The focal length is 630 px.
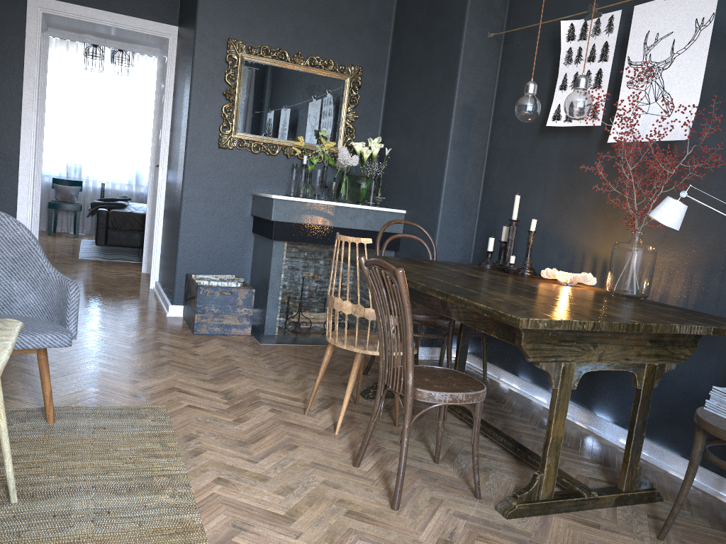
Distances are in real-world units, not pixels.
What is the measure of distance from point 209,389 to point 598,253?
208cm

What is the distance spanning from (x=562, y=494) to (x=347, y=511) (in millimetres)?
796

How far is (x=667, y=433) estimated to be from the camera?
9.15 feet

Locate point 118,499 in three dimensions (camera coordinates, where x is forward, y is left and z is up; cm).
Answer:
(194, 76, -67)

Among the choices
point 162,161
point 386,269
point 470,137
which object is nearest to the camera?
point 386,269

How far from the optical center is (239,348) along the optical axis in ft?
12.9

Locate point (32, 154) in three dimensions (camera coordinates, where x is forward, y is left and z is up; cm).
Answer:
(509, 268, 103)

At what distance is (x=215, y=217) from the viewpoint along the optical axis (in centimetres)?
465

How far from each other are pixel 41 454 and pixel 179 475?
492 millimetres

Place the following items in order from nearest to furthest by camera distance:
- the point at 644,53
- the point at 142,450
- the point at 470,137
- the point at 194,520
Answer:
1. the point at 194,520
2. the point at 142,450
3. the point at 644,53
4. the point at 470,137

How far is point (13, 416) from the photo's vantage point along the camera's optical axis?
97.5 inches

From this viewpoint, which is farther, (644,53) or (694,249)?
(644,53)

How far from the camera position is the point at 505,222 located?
3.96 m

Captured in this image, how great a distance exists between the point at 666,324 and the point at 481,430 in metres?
1.08

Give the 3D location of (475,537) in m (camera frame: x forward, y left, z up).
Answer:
(1.98, -0.35, -0.80)

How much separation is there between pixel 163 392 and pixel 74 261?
4338 mm

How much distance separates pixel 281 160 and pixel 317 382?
7.80 feet

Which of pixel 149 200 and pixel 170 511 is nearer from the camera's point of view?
pixel 170 511

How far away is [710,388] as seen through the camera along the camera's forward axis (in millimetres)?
2611

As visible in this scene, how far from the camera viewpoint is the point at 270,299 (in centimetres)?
434

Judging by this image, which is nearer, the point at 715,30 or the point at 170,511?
the point at 170,511

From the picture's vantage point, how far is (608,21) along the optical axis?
10.3 ft

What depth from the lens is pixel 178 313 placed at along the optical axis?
464cm
